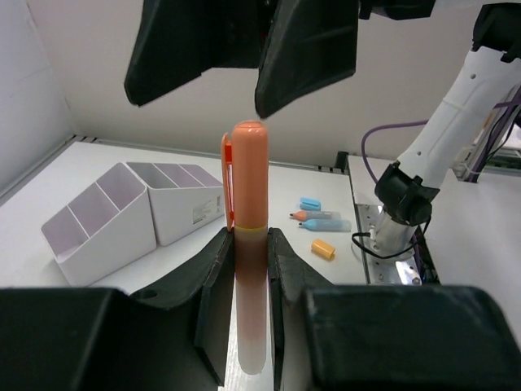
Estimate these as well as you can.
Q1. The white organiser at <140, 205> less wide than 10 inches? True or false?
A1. True

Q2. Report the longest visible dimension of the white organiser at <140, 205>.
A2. 11.3 inches

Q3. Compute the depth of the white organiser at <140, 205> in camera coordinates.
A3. 18.8 inches

